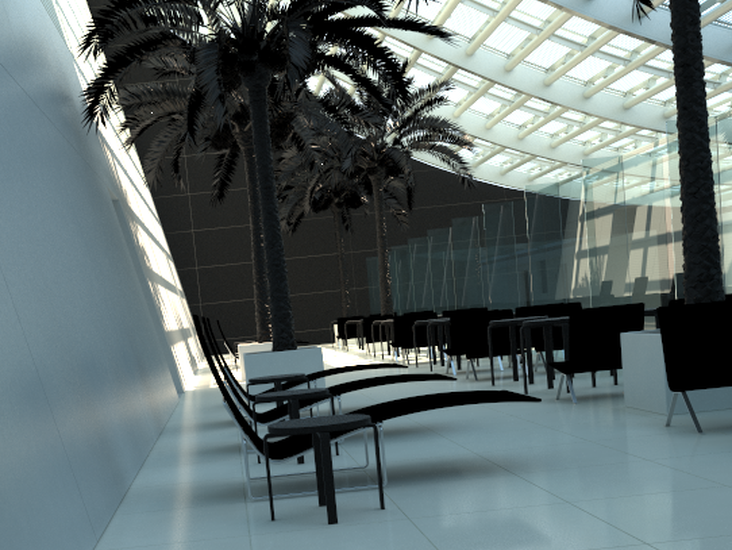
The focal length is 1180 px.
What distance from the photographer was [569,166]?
124 ft

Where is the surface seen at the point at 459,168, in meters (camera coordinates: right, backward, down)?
(2.22, -29.47, -2.50)

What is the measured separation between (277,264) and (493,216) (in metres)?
6.57

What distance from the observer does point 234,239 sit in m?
40.0

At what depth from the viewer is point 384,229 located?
29.0 meters

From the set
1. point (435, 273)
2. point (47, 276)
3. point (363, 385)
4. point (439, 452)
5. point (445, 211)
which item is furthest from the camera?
point (445, 211)

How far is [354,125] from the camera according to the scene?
28.3m

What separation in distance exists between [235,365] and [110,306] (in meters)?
17.0

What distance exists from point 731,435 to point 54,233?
503 cm

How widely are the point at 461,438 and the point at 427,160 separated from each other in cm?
3150

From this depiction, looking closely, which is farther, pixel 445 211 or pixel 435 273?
pixel 445 211

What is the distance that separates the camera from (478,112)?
3455 centimetres

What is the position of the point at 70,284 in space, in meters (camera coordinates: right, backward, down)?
(-2.20, -8.73, 0.06)

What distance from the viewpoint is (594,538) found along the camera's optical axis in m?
5.12

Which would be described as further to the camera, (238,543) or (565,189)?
(565,189)

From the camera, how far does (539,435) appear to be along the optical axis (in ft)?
29.5

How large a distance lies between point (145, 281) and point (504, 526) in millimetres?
14243

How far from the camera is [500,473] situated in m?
7.24

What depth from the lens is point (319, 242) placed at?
4036 cm

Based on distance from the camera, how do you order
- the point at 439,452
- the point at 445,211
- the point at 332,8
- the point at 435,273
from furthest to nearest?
the point at 445,211, the point at 435,273, the point at 332,8, the point at 439,452

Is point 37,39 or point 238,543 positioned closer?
point 238,543

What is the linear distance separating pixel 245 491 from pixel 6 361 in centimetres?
254

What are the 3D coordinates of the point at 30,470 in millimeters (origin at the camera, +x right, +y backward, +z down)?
(-1448, -4931, 835)
